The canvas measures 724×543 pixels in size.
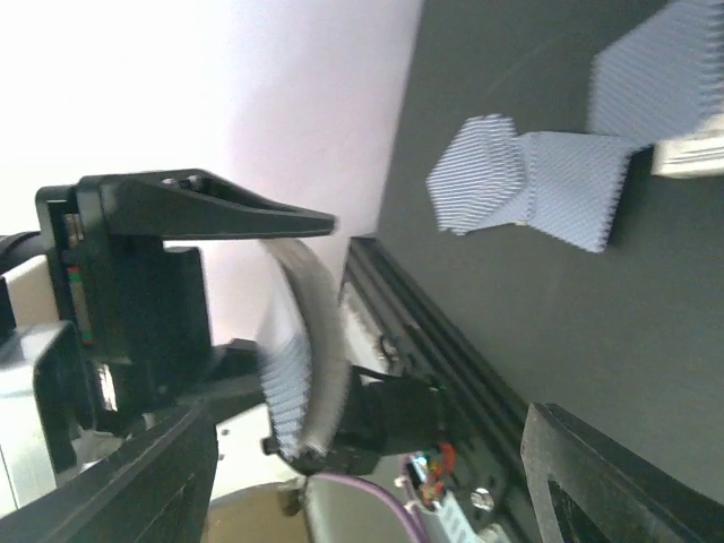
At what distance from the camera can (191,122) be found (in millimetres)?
519

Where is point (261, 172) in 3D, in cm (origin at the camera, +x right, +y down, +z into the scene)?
(-12.3, -12.9, 57.0)

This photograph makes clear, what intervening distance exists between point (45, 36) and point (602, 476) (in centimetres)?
58.3

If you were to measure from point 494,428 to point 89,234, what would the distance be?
0.959 ft

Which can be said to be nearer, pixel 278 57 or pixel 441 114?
pixel 441 114

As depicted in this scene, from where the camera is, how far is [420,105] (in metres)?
0.463

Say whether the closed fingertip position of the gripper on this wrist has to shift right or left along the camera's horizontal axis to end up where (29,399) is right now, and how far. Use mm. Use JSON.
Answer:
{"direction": "left", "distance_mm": 83}

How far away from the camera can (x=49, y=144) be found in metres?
0.487

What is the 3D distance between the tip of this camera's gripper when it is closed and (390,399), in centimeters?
27.7

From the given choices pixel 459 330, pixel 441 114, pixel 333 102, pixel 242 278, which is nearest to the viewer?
pixel 459 330

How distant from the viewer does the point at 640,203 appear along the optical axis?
22.9 cm

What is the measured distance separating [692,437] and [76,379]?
25.9 cm

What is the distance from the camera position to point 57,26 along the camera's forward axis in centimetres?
44.2

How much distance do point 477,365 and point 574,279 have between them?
0.118 m

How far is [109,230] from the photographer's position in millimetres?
156

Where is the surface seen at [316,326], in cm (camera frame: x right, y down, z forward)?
(-1.2, 1.6, 13.1)

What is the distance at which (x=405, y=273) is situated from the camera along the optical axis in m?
0.485

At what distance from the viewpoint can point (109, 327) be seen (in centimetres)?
16.4

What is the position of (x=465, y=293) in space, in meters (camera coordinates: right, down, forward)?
(0.092, 0.018, 0.379)

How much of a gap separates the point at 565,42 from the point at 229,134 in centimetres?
38.7

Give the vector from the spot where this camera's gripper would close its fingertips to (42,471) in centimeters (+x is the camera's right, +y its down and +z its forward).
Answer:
(-8.3, 1.7, 1.6)

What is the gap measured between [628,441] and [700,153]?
0.485ft

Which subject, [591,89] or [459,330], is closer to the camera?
[591,89]

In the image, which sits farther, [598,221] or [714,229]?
[598,221]

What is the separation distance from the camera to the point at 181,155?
532 millimetres

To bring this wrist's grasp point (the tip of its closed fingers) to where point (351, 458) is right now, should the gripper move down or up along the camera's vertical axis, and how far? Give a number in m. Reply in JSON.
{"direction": "down", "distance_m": 0.107}

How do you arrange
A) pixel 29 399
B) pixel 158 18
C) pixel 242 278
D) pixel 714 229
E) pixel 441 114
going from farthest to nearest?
pixel 242 278 → pixel 158 18 → pixel 441 114 → pixel 714 229 → pixel 29 399
